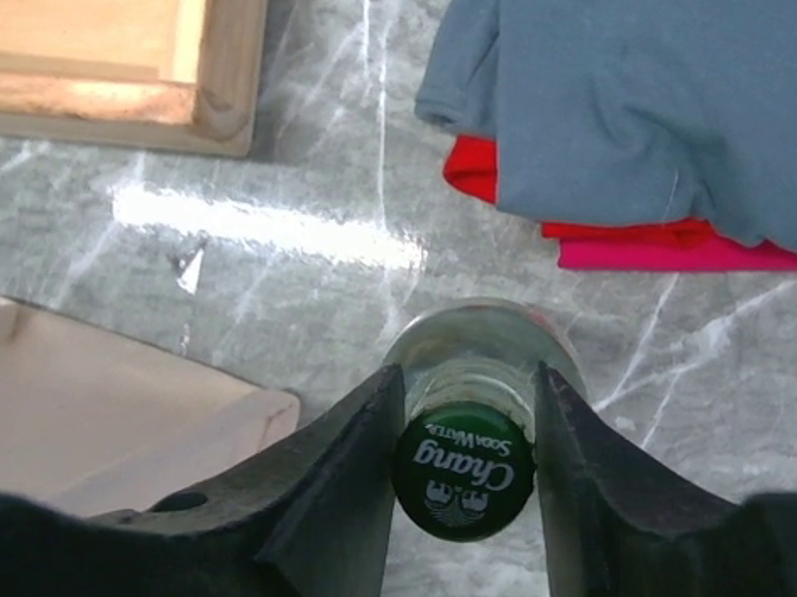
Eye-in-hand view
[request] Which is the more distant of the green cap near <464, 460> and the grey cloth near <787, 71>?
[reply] The grey cloth sits farther back.
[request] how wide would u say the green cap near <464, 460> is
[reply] The green cap near <464, 460>: about 26 millimeters.
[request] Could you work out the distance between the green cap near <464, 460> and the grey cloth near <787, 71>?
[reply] Estimated: 185 millimeters.
